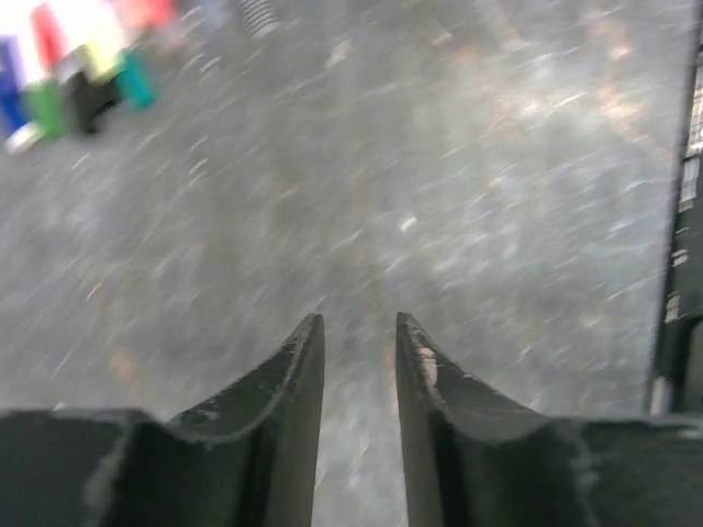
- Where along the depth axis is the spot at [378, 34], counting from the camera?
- That's 28 centimetres.
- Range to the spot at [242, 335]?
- 30 centimetres or so.
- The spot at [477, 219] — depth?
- Close to 29 centimetres.
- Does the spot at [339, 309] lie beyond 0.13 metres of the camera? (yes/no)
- Yes
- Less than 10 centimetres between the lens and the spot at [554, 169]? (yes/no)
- No
